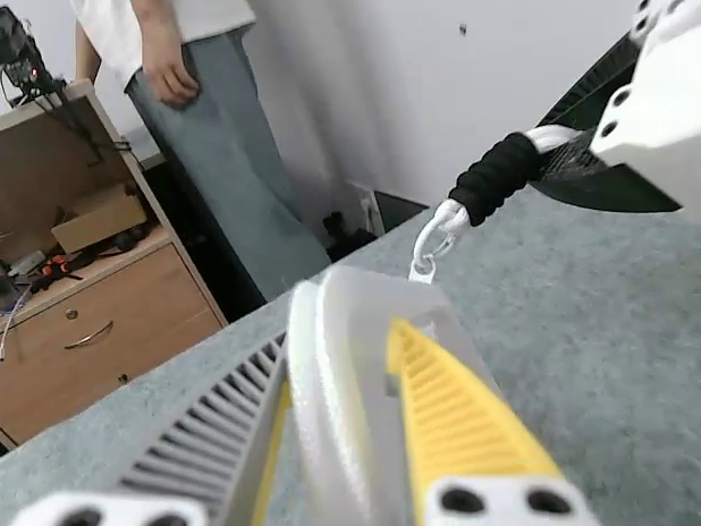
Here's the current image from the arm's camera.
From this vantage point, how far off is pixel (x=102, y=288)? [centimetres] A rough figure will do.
Estimated at 110 centimetres.
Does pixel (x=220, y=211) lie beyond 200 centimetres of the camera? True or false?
False.
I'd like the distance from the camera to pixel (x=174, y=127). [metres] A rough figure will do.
Looks like 0.99 metres.
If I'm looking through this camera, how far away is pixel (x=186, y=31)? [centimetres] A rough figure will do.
Close to 91 centimetres.
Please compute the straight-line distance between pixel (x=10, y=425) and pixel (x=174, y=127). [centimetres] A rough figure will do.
74 centimetres
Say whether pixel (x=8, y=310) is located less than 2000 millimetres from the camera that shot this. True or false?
True.
